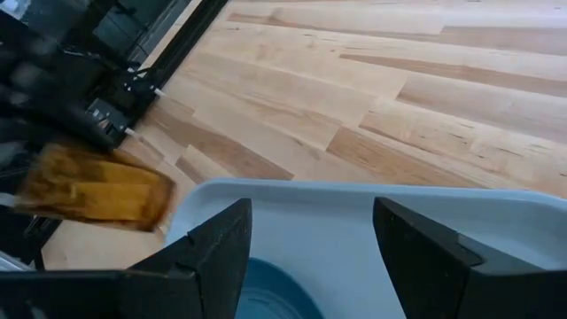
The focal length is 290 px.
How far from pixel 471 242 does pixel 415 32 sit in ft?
1.212

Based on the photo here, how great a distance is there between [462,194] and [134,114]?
639 millimetres

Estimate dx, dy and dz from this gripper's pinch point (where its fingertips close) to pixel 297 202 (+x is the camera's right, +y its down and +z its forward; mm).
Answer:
(1, 30, 228)

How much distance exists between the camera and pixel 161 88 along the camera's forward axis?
65.6cm

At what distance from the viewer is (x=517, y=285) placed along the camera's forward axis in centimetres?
4.7

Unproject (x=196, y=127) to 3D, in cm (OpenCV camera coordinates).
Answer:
(-16.5, -6.1, 51.8)

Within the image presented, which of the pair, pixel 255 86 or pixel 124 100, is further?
pixel 124 100

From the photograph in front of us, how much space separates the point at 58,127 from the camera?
23.7 cm

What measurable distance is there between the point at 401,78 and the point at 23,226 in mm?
791

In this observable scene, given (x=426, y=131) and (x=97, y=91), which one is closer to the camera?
(x=426, y=131)

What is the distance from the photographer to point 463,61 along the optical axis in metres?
0.316

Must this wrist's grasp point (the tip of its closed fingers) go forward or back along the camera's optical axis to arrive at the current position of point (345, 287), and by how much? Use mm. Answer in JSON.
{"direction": "forward", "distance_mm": 163}

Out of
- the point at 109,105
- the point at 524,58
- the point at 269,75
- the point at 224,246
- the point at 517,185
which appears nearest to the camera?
the point at 224,246

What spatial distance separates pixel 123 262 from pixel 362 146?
0.408 metres

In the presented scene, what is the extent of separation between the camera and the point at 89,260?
1.645 ft

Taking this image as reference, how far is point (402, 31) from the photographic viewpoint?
0.378 m

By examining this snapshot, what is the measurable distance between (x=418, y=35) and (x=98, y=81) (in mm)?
597

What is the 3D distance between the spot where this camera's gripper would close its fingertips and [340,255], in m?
0.200

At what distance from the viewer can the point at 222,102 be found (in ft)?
1.680

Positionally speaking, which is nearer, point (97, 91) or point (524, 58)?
point (524, 58)

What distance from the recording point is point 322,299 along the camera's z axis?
0.913ft

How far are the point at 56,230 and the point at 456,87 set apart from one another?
772 millimetres

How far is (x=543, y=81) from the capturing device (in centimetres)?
26.8

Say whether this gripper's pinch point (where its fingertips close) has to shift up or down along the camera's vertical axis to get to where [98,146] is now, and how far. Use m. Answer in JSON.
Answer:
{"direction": "up", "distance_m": 0.031}

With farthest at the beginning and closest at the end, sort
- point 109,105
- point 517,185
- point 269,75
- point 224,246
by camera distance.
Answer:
point 109,105
point 269,75
point 517,185
point 224,246

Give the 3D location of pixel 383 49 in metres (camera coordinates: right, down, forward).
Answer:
(0.128, -0.149, 0.382)

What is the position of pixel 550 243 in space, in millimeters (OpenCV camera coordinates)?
(197, 62, 213)
